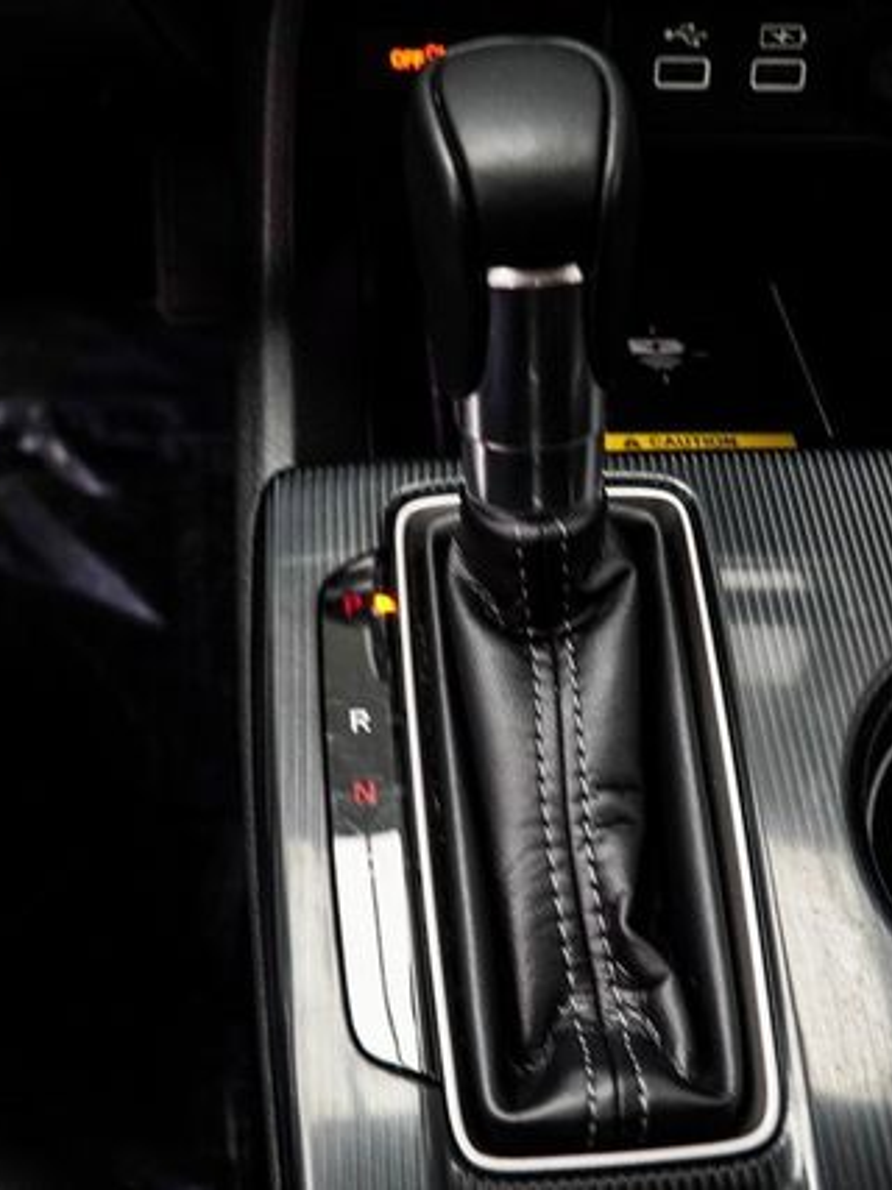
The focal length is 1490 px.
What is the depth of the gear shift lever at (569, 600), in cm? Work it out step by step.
Edge pixels: (449, 49), (625, 1165)
True size: about 21.4 cm
Size in the image = sqrt((625 - 449)^2 + (1165 - 49)^2) = 1130 px
Distance from the camera = focal length * true size / size in the image = 1490 * 21.4 / 1130 = 28.2 cm
